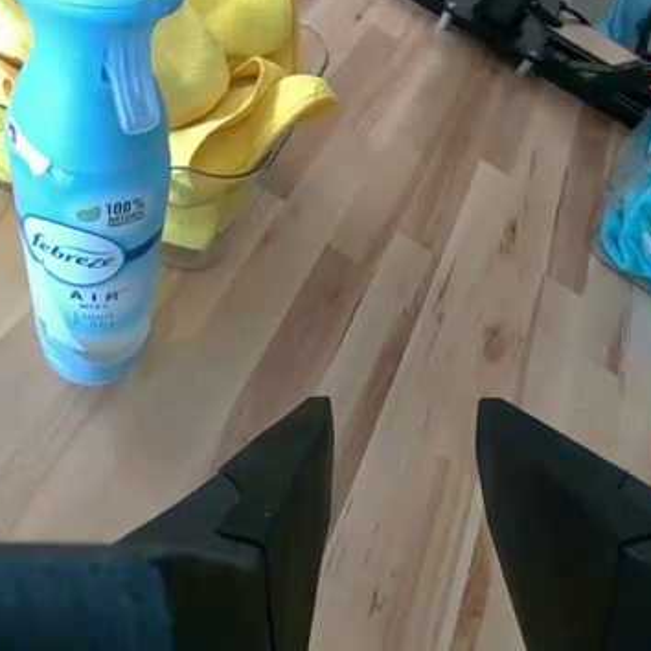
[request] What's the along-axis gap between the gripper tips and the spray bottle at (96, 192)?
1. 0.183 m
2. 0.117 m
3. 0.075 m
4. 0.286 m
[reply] 2. 0.117 m
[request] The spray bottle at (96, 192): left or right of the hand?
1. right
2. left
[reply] 2. left
